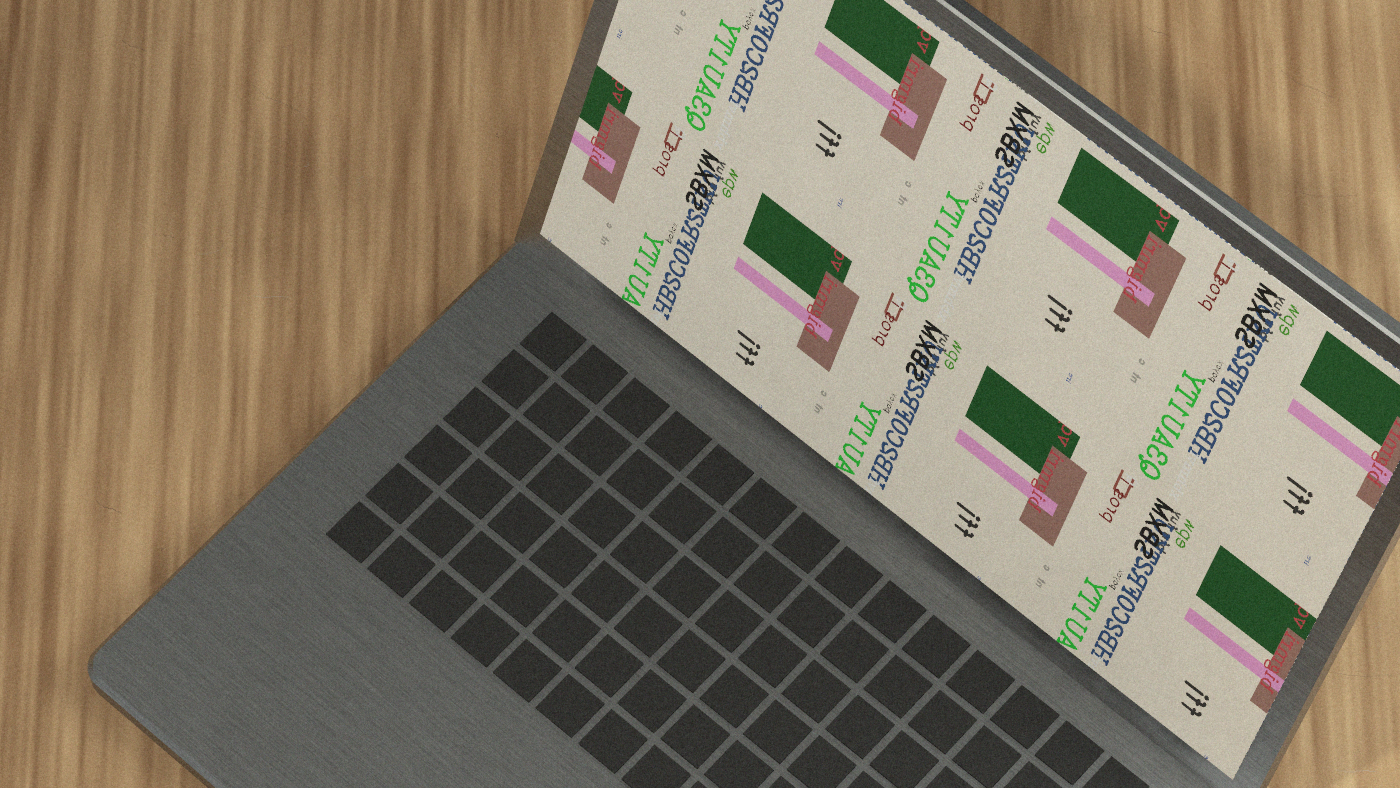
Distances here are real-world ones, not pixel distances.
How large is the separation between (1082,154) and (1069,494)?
12.4 centimetres

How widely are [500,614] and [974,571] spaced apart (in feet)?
0.52

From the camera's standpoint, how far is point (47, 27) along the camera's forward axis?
175.6 centimetres

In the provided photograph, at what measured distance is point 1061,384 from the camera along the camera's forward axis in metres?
1.57

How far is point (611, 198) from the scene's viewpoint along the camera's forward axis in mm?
1661

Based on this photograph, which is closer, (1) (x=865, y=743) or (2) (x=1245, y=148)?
(1) (x=865, y=743)

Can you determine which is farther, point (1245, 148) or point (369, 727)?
point (1245, 148)

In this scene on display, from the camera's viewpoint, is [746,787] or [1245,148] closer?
[746,787]

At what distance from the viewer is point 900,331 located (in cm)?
160.2

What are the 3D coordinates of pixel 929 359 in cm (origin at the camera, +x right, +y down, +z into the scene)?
(7.4, -1.1, 159.9)

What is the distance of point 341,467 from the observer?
166.2 centimetres

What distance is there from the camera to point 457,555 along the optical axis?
164.5 cm

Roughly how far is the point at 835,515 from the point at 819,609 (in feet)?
0.12

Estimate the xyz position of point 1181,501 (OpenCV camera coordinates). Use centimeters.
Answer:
(15.1, 3.4, 155.7)

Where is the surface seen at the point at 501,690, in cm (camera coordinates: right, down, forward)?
(-6.5, 9.7, 162.4)

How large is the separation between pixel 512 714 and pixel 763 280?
0.17 metres

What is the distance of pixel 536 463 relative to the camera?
65.36 inches

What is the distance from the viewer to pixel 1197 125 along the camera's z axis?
5.668 feet

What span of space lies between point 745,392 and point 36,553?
244 millimetres

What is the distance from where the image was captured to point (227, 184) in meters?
1.73

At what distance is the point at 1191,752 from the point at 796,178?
22.5cm
